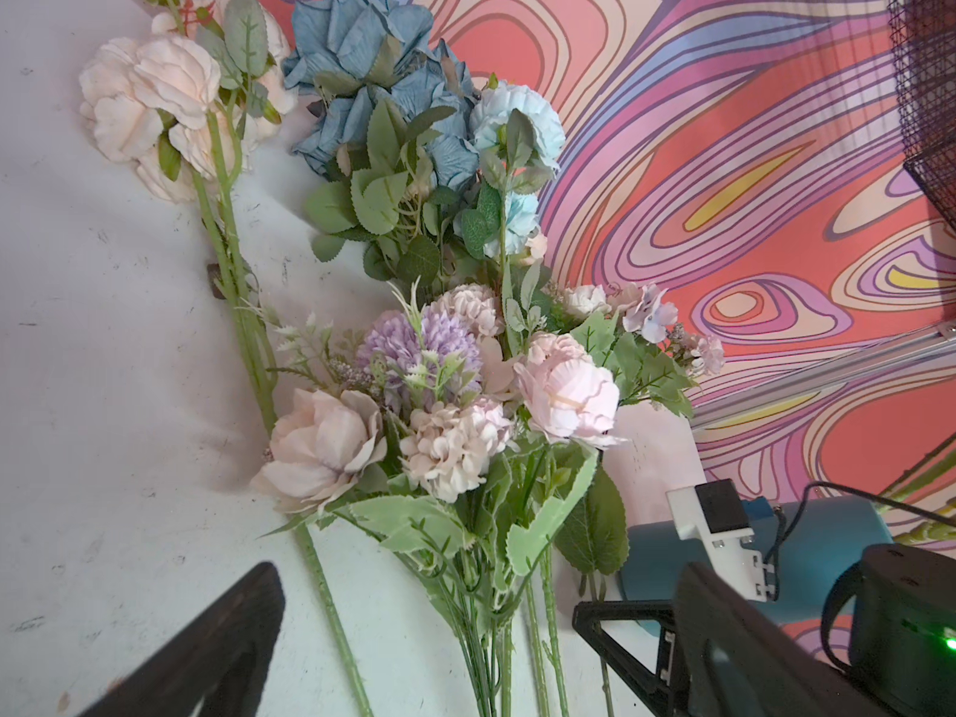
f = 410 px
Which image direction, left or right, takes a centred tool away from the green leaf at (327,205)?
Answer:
right
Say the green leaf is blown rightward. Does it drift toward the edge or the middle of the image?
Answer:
the middle
